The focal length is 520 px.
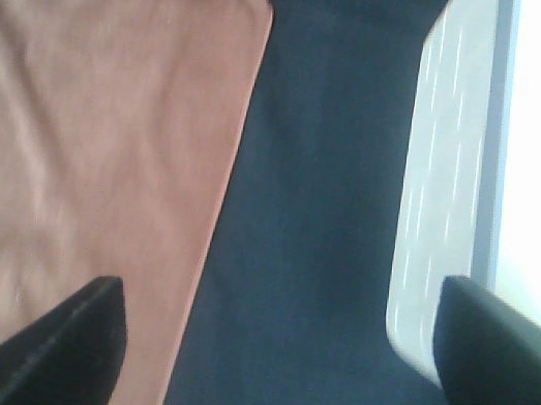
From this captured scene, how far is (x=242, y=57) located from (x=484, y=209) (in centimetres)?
27.0

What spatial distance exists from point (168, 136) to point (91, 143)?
0.212 feet

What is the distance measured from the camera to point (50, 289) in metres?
0.429

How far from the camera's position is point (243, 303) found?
441mm

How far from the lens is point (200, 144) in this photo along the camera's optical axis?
1.503ft

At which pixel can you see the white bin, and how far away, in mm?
(446, 179), 353 mm

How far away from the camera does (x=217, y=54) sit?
0.472 m

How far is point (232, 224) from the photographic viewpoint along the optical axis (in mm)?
451

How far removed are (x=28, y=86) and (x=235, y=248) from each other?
8.98 inches

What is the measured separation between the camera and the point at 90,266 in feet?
1.426

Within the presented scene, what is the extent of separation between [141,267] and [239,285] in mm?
83

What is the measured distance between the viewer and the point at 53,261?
0.433 metres

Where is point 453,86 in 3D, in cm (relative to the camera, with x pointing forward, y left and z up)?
(37.8, -13.5, 8.6)

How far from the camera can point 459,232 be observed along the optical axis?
313 mm

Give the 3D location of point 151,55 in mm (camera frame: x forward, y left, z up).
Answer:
(466, 107, 133)
